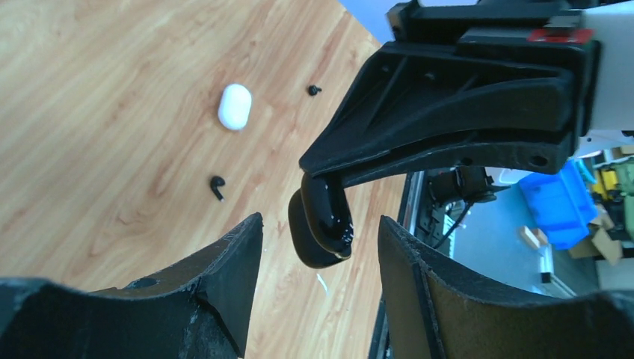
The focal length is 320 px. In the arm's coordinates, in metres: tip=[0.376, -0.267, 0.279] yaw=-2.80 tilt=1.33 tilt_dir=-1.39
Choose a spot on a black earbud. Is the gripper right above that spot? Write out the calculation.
Black earbud: at (217, 182)
Where the gripper would land: (188, 275)
Gap right in the picture ≈ 0.014 m
Gap up in the picture ≈ 0.112 m
Picture right, in the arm's axes = (cos(yaw), sin(yaw)) = (cos(-2.80), sin(-2.80)) = (-0.942, -0.335)
Picture up, in the arm's axes = (-sin(yaw), cos(yaw)) = (0.335, -0.942)
Move = gap right * picture right + gap up * picture up = 0.014 * (-0.942, -0.335) + 0.112 * (0.335, -0.942) = (0.024, -0.110) m
Goal = tip + move = (0.376, -0.267) + (0.024, -0.110) = (0.400, -0.377) m
Length of the move = sqrt(0.024^2 + (-0.110)^2) = 0.113 m
Lined up (within 0.02 m)? 0.113 >= 0.02, so no
